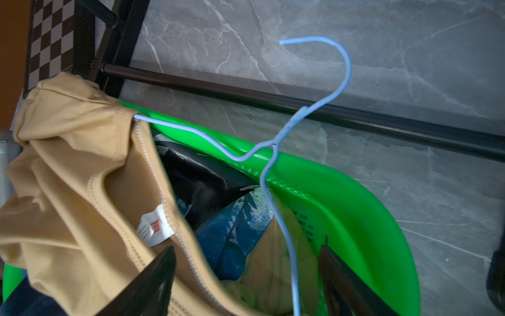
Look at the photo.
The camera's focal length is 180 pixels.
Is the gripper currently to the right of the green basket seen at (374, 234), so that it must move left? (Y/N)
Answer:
N
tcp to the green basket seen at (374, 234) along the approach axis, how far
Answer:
0.6 inches
